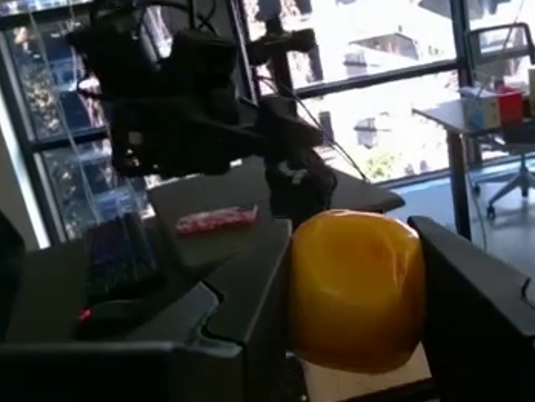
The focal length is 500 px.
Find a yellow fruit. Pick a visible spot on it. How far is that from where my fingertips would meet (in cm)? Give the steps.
Where the fingertips would meet: at (355, 234), depth ≈ 10.9 cm
Yellow fruit: at (358, 288), depth ≈ 8.3 cm
Forward = object depth − fingertip depth = 8.3 − 10.9 = -2.6 cm
Right of the fingertips ≈ -0.2 cm
Down from the fingertips ≈ 0.5 cm
Distance = √(forward² + right² + down²) = √((-2.6)² + (-0.2)² + 0.5²) = 2.7 cm
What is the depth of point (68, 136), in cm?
348.5
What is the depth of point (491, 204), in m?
3.275
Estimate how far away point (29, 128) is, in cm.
343.7
